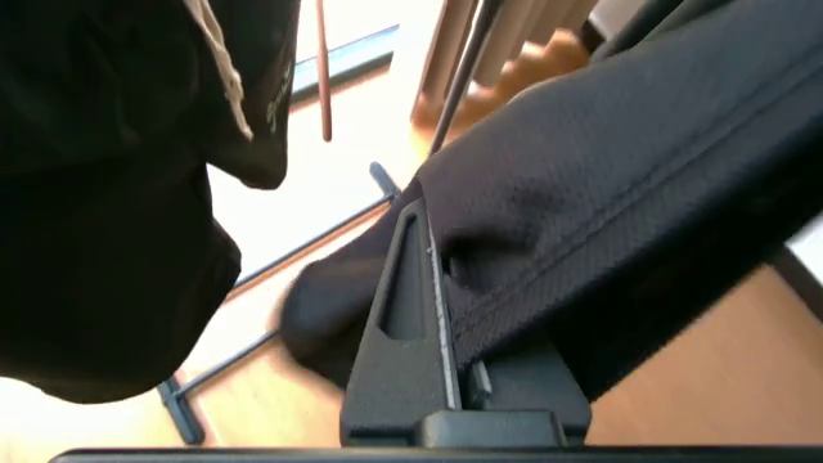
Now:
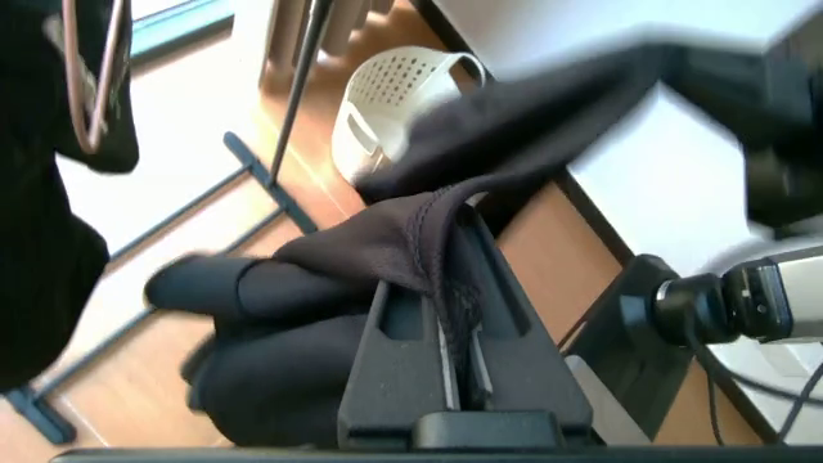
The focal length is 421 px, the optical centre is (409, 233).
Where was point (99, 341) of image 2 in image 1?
[235, 351]
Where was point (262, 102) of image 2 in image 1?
[412, 134]
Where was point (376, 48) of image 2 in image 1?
[529, 79]
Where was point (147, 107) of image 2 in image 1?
[306, 136]
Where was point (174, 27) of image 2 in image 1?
[338, 64]
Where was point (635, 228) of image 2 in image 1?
out of view
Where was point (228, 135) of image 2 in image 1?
[373, 165]
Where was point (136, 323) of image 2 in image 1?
[268, 339]
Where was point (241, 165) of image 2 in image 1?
[383, 195]
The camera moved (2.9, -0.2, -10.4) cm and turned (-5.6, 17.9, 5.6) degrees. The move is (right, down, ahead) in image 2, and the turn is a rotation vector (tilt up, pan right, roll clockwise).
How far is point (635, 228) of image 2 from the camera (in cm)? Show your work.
Match in image 1: out of view, so can't triangulate
Depth by eye ≈ 163.7 cm
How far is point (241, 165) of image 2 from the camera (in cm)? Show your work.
Match in image 1: (383, 195)
Lens distortion: small
Without the rotation = (383, 195) rotated by (5.6, -17.9, -5.6) degrees = (236, 158)
Parallax in y = 158 − 165 = -7 px, too small to triangulate
Depth by eye ≈ 128.1 cm
